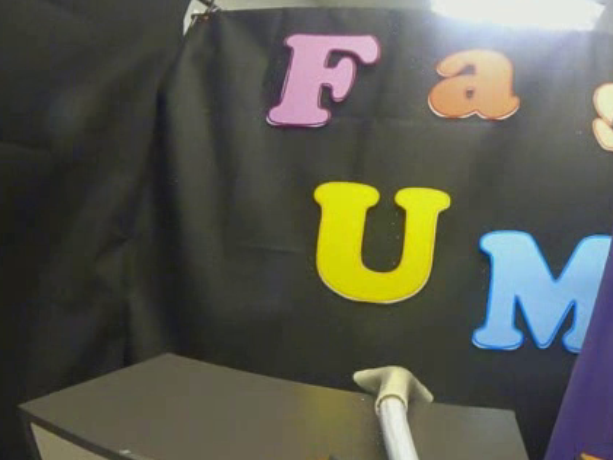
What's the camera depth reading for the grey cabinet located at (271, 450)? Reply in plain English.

I'd estimate 42.8 centimetres.

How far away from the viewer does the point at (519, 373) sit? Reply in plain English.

Maybe 98.4 centimetres.

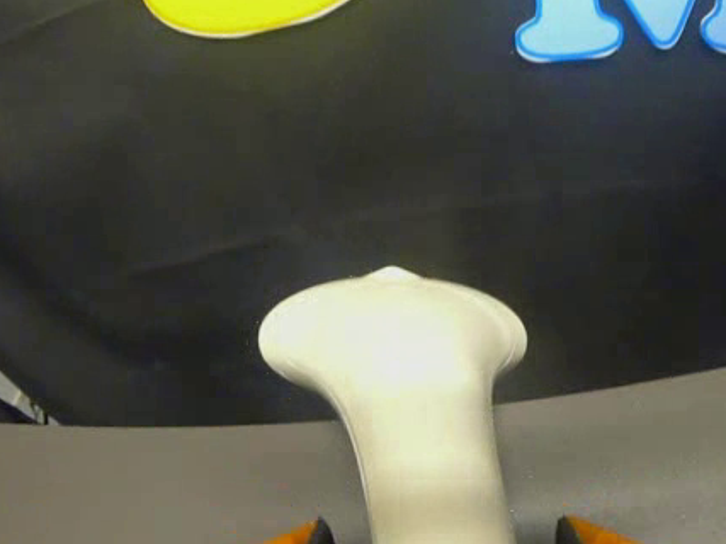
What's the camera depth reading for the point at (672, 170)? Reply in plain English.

I'd estimate 60.1 centimetres.

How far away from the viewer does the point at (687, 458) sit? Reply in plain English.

Maybe 17.4 centimetres.

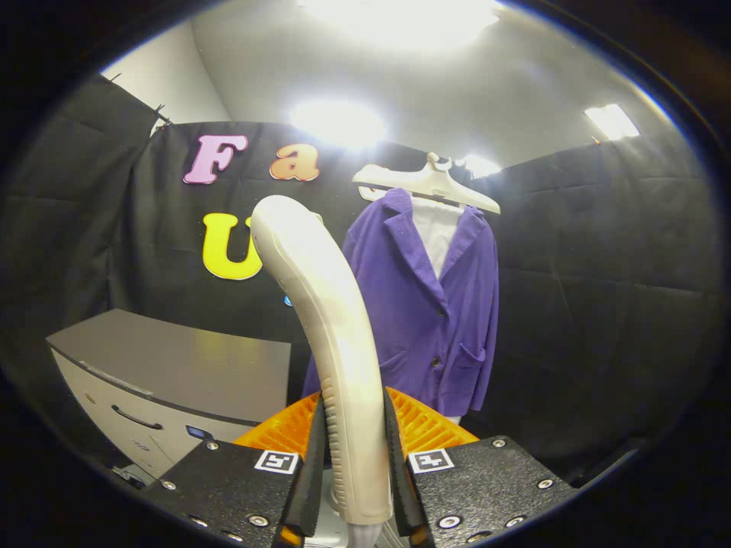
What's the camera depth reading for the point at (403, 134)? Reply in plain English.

I'd estimate 153.4 centimetres.

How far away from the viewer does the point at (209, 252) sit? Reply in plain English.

Maybe 87.8 centimetres.

